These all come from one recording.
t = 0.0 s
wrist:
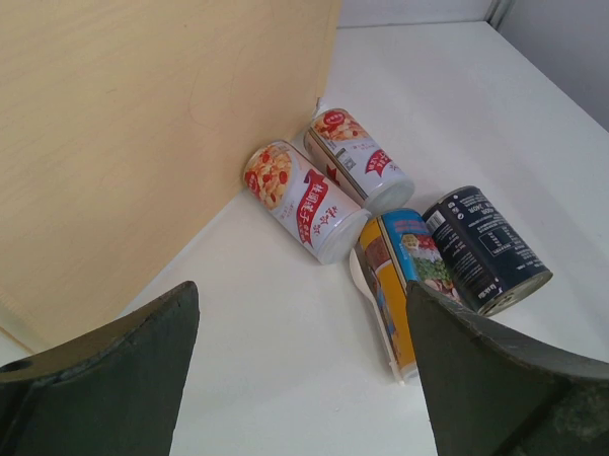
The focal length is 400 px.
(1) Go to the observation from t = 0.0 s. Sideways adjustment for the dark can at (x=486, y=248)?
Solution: right: 6.3 inches
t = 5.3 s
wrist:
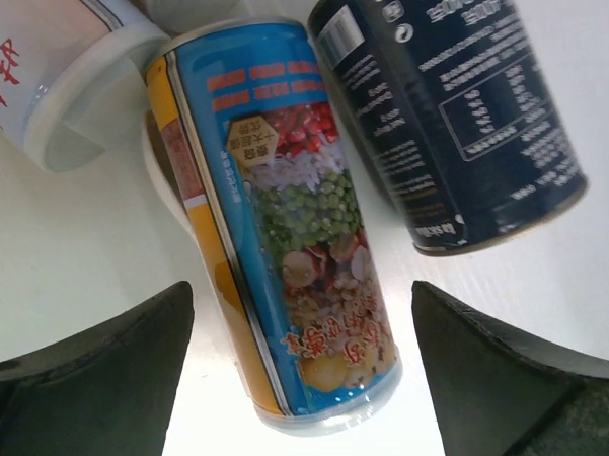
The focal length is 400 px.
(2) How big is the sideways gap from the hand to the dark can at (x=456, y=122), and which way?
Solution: right: 2.1 inches
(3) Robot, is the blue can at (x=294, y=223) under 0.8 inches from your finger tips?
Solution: no
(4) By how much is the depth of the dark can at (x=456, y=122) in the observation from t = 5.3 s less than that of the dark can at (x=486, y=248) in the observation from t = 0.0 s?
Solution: 8.3 inches
